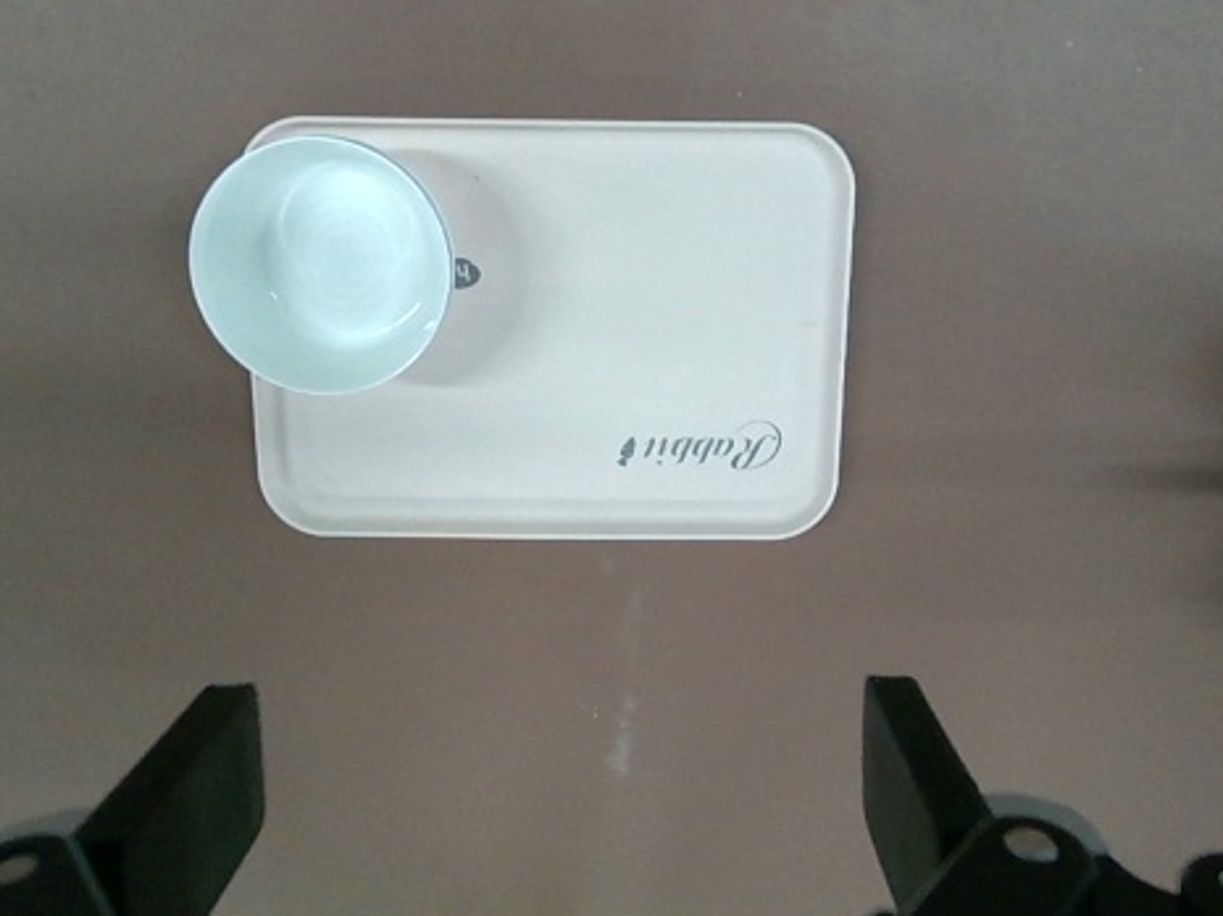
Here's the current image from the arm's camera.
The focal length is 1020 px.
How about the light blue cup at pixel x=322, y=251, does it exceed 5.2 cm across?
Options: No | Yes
Yes
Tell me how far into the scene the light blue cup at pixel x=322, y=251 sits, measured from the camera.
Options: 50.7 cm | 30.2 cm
50.7 cm
